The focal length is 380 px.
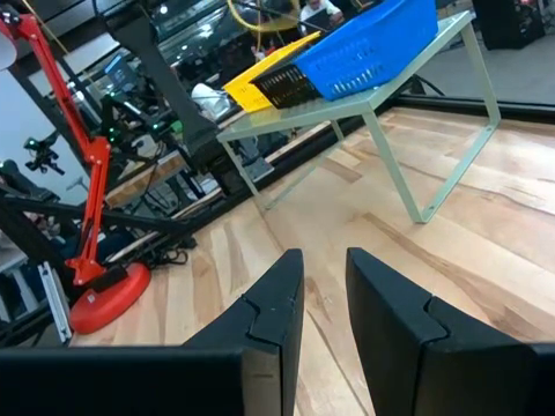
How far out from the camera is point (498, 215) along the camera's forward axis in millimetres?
392

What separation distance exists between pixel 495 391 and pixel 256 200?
2.493 feet

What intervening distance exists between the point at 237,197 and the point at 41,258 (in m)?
0.373

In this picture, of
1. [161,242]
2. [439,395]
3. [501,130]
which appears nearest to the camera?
[439,395]

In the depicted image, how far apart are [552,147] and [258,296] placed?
1.664ft

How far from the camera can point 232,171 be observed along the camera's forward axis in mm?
774

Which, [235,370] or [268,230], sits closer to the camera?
[235,370]

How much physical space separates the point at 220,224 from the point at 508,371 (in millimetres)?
756

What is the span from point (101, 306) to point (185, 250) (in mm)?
183

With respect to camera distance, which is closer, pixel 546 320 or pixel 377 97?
pixel 546 320

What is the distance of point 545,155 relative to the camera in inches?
17.17

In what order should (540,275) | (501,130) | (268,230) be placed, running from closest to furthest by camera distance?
(540,275) < (501,130) < (268,230)

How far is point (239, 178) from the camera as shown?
0.791 m

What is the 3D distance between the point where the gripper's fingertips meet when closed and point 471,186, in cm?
41.9

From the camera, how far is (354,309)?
94 mm

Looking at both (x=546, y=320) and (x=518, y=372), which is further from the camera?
(x=546, y=320)

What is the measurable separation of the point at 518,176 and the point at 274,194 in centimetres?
45.8

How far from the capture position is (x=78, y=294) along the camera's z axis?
0.737 m

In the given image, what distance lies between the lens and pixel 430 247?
0.405 meters

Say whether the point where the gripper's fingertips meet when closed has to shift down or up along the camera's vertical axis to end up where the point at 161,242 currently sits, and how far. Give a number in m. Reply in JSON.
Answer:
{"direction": "down", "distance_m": 0.052}

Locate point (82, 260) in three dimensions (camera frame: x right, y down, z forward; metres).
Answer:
(-0.348, 0.094, 0.692)

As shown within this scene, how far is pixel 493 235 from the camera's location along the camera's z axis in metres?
0.372

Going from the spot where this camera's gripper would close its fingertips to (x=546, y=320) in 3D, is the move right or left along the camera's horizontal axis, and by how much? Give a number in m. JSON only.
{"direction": "right", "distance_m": 0.185}

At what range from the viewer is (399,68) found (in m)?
0.389

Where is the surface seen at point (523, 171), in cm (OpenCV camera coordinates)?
(29.4, -4.4, 43.3)

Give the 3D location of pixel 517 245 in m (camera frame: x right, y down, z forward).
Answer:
(0.228, 0.036, 0.344)

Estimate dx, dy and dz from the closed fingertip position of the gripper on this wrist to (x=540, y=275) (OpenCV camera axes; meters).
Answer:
(0.205, 0.039, 0.196)
